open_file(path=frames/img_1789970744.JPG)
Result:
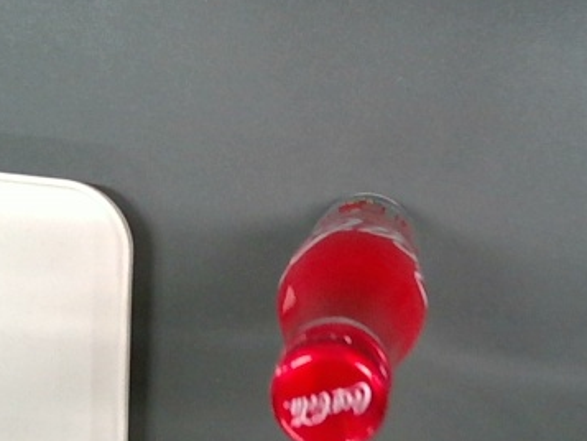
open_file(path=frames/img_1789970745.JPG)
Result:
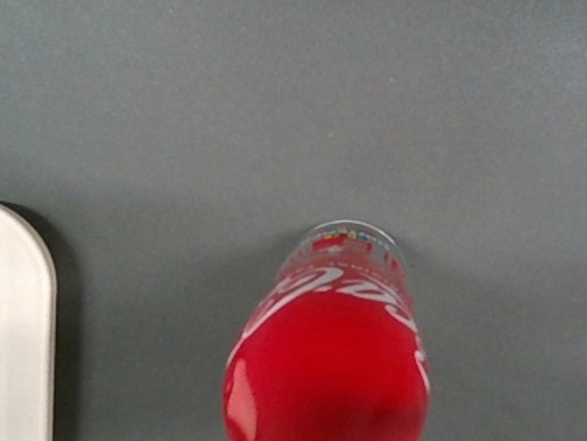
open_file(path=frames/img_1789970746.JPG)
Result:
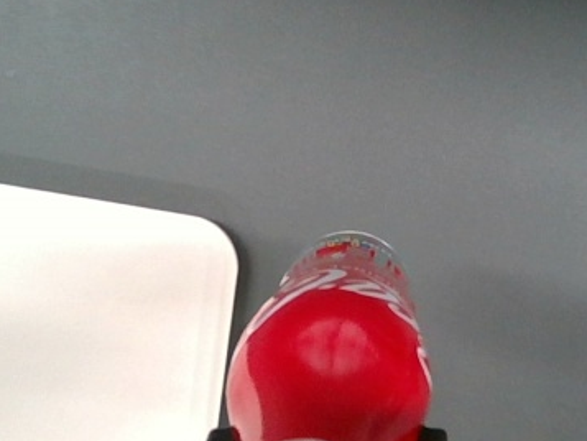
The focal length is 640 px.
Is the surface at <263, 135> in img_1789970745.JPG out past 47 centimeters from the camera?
no
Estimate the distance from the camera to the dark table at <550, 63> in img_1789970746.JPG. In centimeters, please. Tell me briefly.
Roughly 40.6 centimeters.
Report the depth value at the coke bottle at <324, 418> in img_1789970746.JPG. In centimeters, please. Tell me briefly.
Roughly 12.6 centimeters.
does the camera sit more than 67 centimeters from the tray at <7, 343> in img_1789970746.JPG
no
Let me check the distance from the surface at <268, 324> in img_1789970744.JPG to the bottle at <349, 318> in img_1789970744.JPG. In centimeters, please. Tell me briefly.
It comes to 18.4 centimeters.
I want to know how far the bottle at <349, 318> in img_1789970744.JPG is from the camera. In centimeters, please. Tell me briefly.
Close to 16.3 centimeters.
